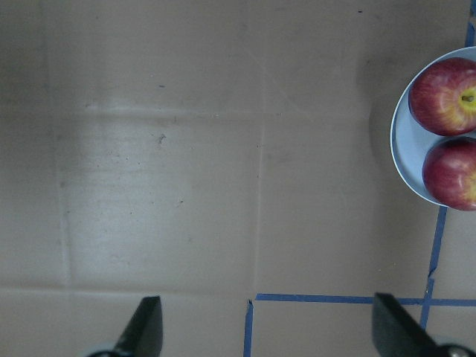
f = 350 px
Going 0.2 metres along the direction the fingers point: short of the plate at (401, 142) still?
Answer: yep
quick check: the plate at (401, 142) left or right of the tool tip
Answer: right
